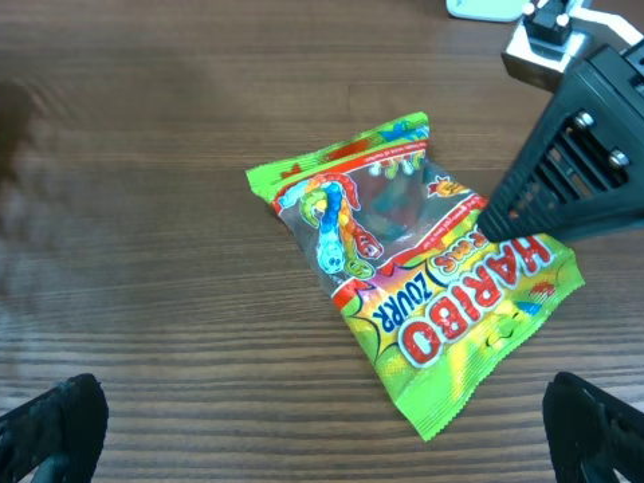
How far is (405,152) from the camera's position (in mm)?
290

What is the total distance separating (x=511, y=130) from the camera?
36.1 cm

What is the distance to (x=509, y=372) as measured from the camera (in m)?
0.242

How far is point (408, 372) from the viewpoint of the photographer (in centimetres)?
22.4

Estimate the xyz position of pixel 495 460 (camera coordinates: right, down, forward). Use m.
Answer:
(0.087, 0.110, 0.215)

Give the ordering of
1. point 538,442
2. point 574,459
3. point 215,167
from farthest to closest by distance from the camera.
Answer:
point 215,167, point 538,442, point 574,459

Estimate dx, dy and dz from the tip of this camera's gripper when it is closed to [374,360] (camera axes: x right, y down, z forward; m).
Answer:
(0.027, 0.028, 0.132)

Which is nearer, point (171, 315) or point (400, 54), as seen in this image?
point (171, 315)

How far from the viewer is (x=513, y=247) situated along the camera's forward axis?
0.249 meters

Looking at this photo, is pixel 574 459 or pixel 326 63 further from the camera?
pixel 326 63

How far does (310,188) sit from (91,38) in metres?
0.274

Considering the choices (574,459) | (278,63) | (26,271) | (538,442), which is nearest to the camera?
(574,459)

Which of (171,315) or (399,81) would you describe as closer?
(171,315)

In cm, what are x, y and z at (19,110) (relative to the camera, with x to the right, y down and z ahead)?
(-22.6, -9.8, 32.6)

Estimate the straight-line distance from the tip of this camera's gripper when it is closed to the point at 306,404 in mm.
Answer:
138

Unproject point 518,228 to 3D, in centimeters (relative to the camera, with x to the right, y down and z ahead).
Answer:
(9.1, -0.6, 20.0)

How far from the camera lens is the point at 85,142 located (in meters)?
0.313

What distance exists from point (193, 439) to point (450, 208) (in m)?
0.193

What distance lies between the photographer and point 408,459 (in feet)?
0.698

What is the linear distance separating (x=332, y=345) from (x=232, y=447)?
0.236 ft

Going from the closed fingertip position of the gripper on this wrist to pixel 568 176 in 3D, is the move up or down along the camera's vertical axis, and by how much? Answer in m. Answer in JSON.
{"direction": "up", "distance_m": 0.063}

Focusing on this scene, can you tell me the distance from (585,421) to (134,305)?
228mm

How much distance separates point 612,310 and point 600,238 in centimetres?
5.8

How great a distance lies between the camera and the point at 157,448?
207 millimetres

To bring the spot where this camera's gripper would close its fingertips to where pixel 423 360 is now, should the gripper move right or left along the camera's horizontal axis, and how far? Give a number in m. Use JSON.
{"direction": "right", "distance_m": 0.052}

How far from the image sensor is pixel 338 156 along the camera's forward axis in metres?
0.282

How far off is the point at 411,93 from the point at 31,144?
0.976 ft
